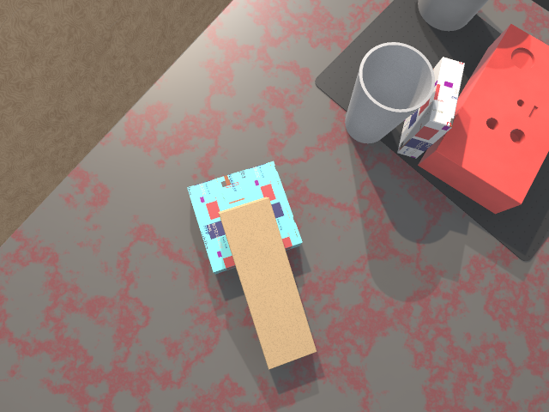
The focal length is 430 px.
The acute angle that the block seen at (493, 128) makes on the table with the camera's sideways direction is 57 degrees.
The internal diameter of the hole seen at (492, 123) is 1.4 centimetres.
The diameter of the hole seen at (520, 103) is 0.9 centimetres.
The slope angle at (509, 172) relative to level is 0 degrees.
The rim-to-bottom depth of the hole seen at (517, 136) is 1.1 centimetres.
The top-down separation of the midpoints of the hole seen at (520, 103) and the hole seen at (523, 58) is 5.7 centimetres.
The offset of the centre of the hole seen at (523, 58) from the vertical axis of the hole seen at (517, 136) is 9.7 centimetres.
